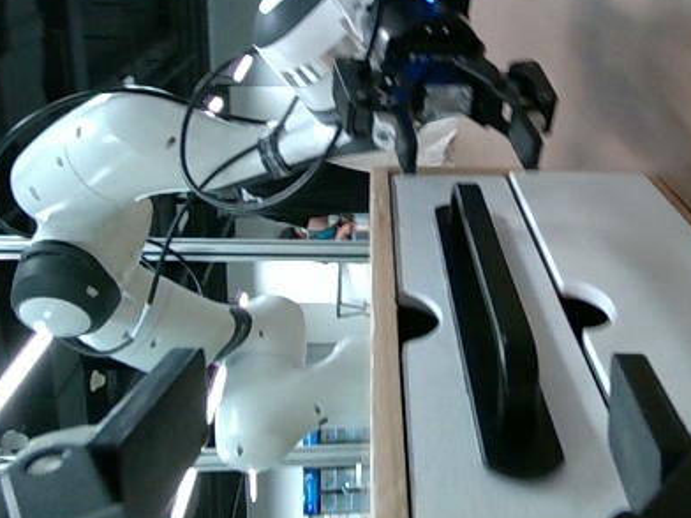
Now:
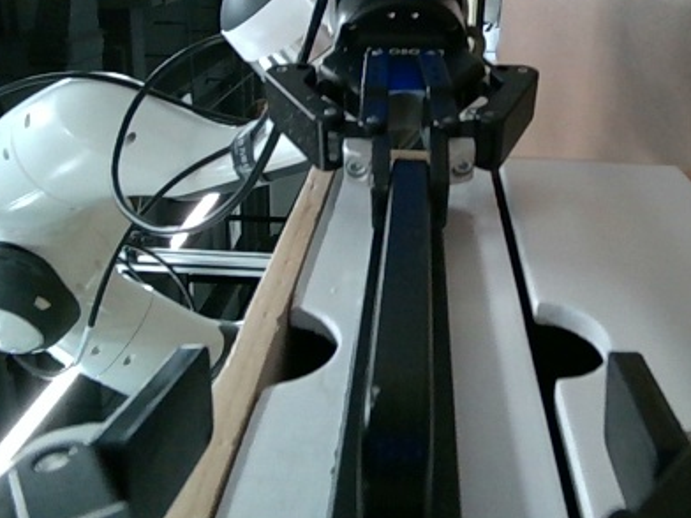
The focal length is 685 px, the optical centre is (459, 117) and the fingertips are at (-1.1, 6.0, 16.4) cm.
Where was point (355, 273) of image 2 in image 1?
[435, 266]
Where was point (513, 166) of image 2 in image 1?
[520, 172]
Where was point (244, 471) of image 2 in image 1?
[411, 391]
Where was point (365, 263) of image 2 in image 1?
[440, 258]
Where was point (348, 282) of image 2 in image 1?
[432, 273]
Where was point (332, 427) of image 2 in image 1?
[455, 366]
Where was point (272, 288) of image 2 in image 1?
[381, 277]
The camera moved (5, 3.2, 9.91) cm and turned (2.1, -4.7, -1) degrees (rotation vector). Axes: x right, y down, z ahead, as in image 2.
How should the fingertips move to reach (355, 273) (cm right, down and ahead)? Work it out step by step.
In image 1: (435, 266)
Lens distortion: small
Without the rotation = (435, 266) rotated by (-2.1, 4.7, 1) degrees = (488, 293)
Parallax in x = 488 - 355 = 133 px
Pixels from centre = 488 - 459 = 29 px
Depth = (focal length * move right - pixels from centre * move ahead) / parallax = (685 * 5 - 29 * 9.91) / 133 = (3425 - 287.39) / 133 = 3137.61 / 133 = 23.6 cm
Right of the camera = (x - centre x) * depth / focal length = (355 - 459) * 23.6 / 685 = -3.6 cm
Down from the camera = (y - centre y) * depth / focal length = (273 - 117) * 23.6 / 685 = 5.4 cm
From the fingertips = (right, down, depth) - fingertips = (-3.6, 5.4, 23.6) - (-1.1, 6.0, 16.4) = (-2.5, -0.6, 7.2) cm
Would closing now pinch that exact spot? no
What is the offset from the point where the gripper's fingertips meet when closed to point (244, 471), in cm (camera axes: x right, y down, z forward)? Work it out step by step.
In image 1: (411, 391)
Lens distortion: small
Without the rotation = (411, 391) rotated by (-2.1, 4.7, 1) degrees = (462, 419)
Parallax in x = 462 - 244 = 218 px
Pixels from centre = 462 - 459 = 3 px
Depth = (focal length * move right - pixels from centre * move ahead) / parallax = (685 * 5 - 3 * 9.91) / 218 = (3425 - 29.73) / 218 = 3395.27 / 218 = 15.6 cm
Right of the camera ~ -5.0 cm
Down from the camera ~ 8.2 cm
From the fingertips = (right, down, depth) - fingertips = (-5.0, 8.2, 15.6) - (-1.1, 6.0, 16.4) = (-3.9, 2.2, -0.8) cm
Would closing now pinch that exact spot? no
